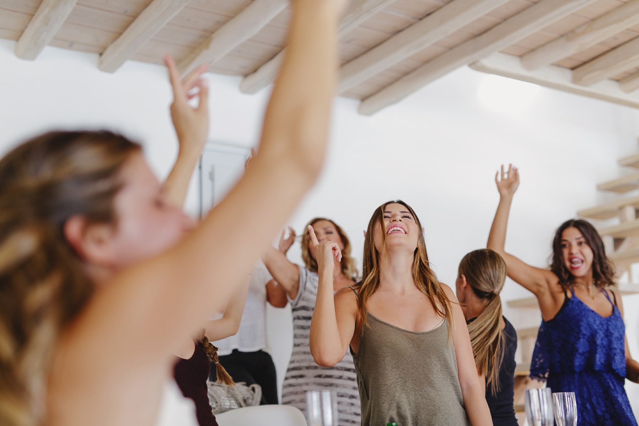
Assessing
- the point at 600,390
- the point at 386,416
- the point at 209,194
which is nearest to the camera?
the point at 386,416

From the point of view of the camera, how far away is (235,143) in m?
4.53

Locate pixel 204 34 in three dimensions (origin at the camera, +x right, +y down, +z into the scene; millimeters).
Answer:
(-661, -1029, 3994)

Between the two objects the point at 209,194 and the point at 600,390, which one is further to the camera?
the point at 209,194

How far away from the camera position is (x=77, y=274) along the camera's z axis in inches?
25.1

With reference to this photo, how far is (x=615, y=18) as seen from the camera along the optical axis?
3.93 m

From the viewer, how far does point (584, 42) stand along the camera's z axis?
13.8ft

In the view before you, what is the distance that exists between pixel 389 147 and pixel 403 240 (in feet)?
8.95

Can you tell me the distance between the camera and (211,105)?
14.6 ft

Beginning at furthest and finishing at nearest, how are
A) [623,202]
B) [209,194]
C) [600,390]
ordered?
[623,202] > [209,194] > [600,390]

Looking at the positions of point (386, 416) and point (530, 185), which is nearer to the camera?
point (386, 416)

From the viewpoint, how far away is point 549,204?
18.8 feet

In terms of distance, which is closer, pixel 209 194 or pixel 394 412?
pixel 394 412

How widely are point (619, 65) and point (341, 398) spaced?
298cm

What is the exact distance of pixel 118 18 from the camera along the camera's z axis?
3.75m

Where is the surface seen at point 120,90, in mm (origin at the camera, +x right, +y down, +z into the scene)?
(-1206, -741, 4203)

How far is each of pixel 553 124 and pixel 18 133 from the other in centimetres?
417

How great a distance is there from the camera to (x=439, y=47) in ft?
14.3

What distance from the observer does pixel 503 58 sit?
4.49m

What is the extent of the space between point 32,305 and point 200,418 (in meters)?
1.55

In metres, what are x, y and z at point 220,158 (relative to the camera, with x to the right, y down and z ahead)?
(-0.64, -0.35, 4.47)

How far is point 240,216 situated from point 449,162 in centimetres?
485

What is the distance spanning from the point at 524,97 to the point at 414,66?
1512 millimetres
